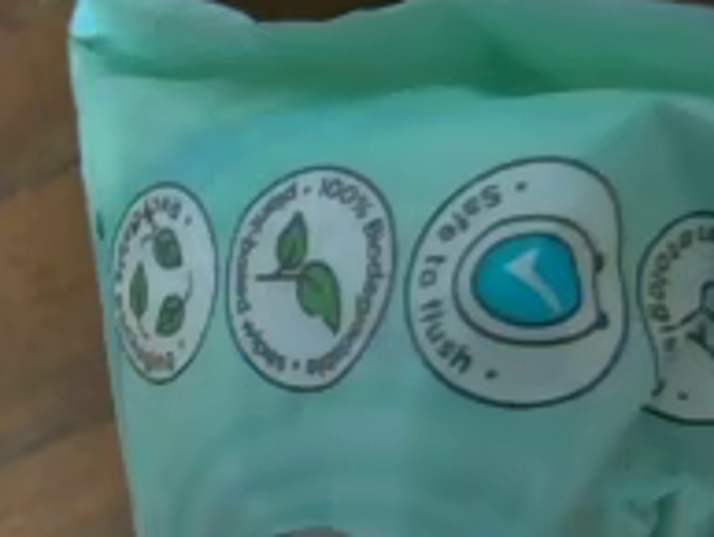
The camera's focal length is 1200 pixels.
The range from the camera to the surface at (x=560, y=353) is 88 mm.
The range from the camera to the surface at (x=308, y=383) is 89 mm.
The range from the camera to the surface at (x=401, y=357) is 88 mm.
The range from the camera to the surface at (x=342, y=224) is 91 mm.
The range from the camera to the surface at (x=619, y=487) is 97 mm.
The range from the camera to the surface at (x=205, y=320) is 93 mm.
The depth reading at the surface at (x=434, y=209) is 91 mm.
